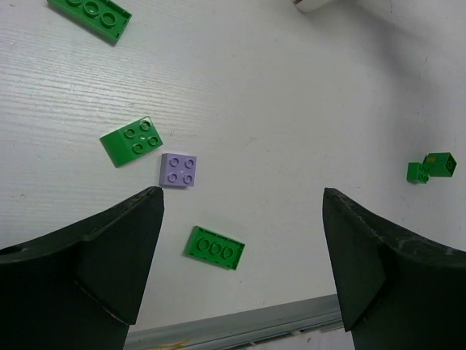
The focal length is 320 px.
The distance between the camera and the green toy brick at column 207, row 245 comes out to 34.5 centimetres.
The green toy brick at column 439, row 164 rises 4.2 centimetres from the work surface.
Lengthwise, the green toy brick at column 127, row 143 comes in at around 5.0 centimetres.
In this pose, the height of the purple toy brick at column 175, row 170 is 2.2 centimetres.
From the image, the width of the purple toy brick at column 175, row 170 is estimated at 3.5 centimetres.
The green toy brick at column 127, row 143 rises 2.1 centimetres from the work surface.
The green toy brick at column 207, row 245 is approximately 3.0 centimetres in width.
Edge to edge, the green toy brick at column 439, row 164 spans 5.0 centimetres.
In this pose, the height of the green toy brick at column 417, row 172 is 2.1 centimetres.
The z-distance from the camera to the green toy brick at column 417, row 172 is 54.6 centimetres.
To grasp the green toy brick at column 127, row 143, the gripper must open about 3.1 centimetres.
